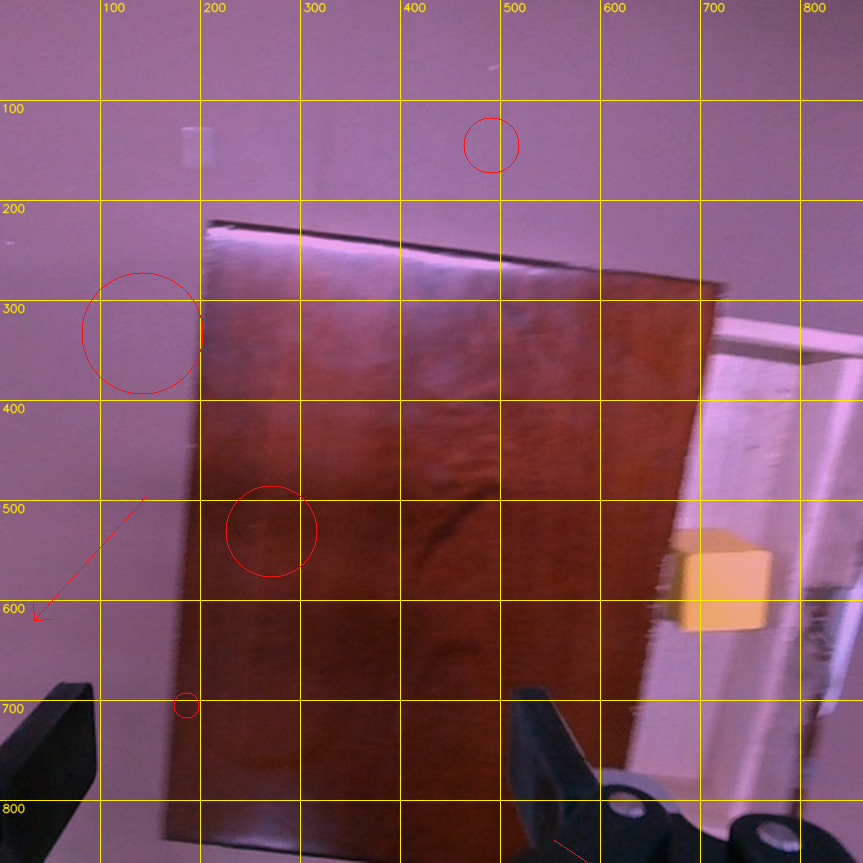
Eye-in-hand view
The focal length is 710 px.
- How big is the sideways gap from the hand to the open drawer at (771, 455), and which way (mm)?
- 282mm to the right
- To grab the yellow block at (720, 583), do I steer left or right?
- right
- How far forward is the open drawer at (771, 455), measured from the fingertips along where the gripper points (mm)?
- 290mm
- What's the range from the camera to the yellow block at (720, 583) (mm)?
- 413mm
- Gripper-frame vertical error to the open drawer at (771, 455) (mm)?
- 30mm up
